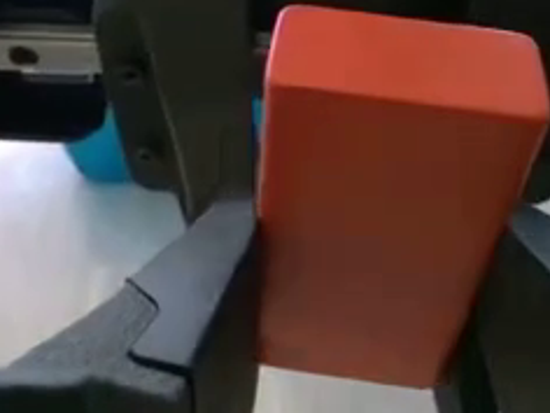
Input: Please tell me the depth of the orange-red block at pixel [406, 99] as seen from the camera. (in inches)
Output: 2.8 in
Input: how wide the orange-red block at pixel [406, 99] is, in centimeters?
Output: 2.7 cm
